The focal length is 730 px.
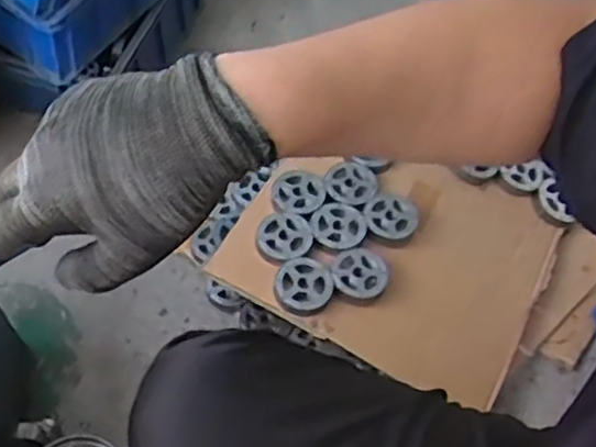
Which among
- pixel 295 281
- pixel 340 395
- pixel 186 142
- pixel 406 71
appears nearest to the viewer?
pixel 186 142

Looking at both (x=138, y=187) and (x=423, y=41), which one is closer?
(x=138, y=187)

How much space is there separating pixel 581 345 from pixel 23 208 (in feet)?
3.176

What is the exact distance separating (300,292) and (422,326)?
21.0 cm

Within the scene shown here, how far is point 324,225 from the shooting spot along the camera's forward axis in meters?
1.052

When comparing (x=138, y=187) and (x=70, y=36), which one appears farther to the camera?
(x=70, y=36)

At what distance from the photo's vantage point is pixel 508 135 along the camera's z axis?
45.0 cm

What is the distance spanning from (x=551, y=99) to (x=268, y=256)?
2.026 ft

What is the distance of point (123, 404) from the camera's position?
1032 mm

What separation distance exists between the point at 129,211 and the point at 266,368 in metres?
0.225

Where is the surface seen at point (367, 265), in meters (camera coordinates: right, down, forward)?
(0.098, 0.059, 1.028)

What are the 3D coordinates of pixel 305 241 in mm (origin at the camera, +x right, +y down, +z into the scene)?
(10, 25, 1034)

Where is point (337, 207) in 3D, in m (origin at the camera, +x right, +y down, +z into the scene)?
(0.057, -0.024, 1.069)

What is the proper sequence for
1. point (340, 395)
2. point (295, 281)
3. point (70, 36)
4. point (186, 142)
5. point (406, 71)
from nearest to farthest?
point (186, 142), point (406, 71), point (340, 395), point (295, 281), point (70, 36)

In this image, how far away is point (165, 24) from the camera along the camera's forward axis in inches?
53.80

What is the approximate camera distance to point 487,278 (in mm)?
1127

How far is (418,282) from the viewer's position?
1.084 meters

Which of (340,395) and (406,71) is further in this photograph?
(340,395)

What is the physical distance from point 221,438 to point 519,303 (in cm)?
73.8

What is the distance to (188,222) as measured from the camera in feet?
1.209

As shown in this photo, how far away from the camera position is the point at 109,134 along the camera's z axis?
1.164 ft

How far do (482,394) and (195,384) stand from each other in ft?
2.275

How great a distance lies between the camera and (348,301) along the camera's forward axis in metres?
1.011
